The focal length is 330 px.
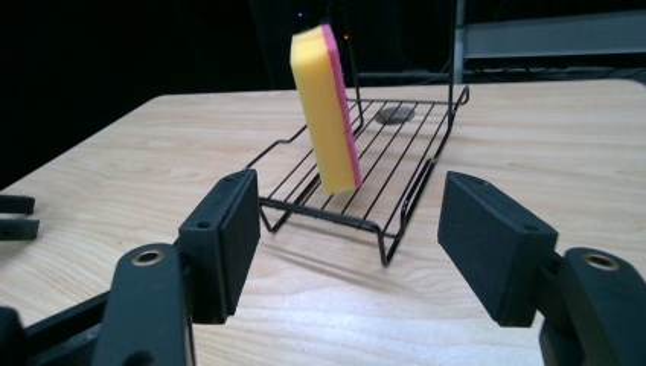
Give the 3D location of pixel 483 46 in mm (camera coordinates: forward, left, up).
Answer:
(1450, -710, 600)

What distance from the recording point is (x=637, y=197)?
239 millimetres

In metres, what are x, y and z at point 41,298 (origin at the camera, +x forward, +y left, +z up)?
(0.297, 0.253, -0.104)

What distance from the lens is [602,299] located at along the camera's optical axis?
54 mm

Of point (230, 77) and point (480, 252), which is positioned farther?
point (230, 77)

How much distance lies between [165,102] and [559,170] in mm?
669

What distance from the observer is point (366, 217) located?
0.931 ft

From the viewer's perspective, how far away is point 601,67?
1.57 meters

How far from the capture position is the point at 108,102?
114.3 centimetres

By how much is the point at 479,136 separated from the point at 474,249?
0.948 feet

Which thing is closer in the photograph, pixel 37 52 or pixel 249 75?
pixel 37 52

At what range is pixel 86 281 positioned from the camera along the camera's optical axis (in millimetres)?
302

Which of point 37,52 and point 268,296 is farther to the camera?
point 37,52

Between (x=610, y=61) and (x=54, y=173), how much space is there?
2.12 meters

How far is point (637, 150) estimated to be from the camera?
10.85 inches

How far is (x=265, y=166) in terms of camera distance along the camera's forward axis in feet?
1.27

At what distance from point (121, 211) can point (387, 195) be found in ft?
1.00

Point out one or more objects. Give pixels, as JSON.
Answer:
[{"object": "black wire rack", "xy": [396, 162]}]
